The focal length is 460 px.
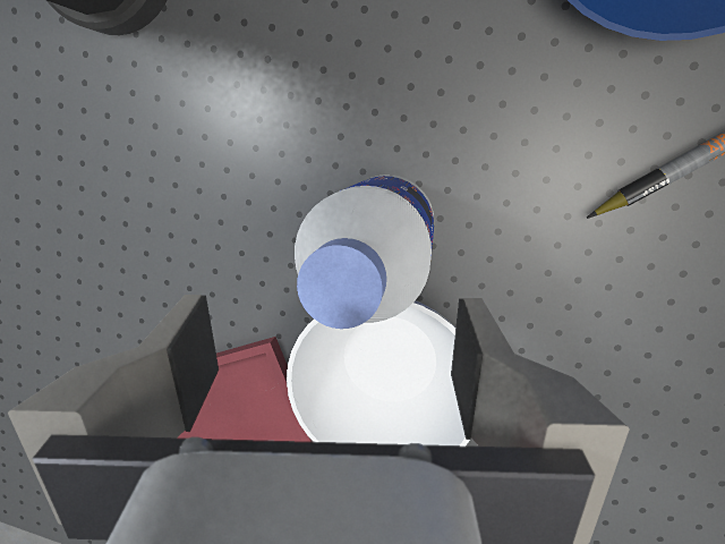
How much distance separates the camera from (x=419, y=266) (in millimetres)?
191

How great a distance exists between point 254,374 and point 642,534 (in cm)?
29.3

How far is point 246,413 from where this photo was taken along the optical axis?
35.1 cm

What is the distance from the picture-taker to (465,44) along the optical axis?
266mm

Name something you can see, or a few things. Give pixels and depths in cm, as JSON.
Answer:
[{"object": "bowl", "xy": [377, 381], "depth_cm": 32.5}, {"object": "pen", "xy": [708, 151], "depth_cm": 25.1}, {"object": "bottle", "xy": [352, 266], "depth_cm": 15.6}]

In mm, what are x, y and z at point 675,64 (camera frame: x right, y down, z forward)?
(167, -111, 253)

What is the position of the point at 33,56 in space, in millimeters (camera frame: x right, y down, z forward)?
(-225, -147, 309)

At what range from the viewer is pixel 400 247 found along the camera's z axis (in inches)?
7.12

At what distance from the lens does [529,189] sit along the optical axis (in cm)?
28.0

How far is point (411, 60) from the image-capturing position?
0.894ft

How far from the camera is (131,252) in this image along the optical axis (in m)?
0.34

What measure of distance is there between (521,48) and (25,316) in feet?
1.34

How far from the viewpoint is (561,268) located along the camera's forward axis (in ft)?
0.95

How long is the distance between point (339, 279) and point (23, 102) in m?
0.31
